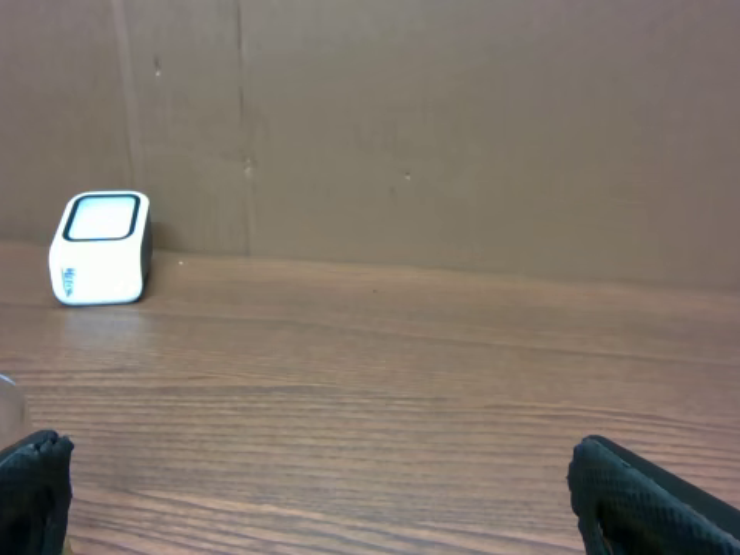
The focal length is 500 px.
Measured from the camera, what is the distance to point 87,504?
287 millimetres

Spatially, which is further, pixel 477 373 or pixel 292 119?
pixel 292 119

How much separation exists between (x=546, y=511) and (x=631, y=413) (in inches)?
5.31

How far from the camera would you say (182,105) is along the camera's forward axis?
565 mm

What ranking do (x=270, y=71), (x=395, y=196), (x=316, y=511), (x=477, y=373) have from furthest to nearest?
(x=395, y=196) → (x=270, y=71) → (x=477, y=373) → (x=316, y=511)

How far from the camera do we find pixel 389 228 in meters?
0.617

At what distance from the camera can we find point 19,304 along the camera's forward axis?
49.1 cm

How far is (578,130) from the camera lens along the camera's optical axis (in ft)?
1.822

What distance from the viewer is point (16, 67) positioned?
55.8 cm

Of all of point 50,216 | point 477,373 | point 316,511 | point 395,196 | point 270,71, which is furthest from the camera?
point 50,216

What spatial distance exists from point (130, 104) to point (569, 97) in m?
0.494

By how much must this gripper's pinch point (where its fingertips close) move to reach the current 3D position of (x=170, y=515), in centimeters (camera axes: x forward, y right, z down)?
(19.1, -11.0, 10.6)

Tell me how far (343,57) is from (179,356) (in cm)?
35.3

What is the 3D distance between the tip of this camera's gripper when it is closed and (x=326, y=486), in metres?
0.242

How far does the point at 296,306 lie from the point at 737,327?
457mm

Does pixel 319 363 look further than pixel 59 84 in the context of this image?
No

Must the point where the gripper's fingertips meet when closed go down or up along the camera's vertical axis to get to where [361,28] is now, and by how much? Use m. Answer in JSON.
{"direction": "up", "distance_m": 0.296}

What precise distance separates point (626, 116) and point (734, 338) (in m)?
0.249

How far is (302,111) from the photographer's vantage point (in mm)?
562

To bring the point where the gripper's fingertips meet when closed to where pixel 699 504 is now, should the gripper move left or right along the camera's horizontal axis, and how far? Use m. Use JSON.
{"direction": "right", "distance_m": 0.052}

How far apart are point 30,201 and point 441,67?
21.74 inches

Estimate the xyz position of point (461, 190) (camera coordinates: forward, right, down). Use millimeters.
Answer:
(591, 105, -101)

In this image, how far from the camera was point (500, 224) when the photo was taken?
0.605 metres

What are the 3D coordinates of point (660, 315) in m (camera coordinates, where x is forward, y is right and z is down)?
(0.557, 0.309, 0.040)

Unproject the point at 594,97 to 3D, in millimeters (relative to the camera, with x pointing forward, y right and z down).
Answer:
(541, 234, -189)

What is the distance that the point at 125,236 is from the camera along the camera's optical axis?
19.56 inches

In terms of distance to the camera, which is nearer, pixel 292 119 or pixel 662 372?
pixel 662 372
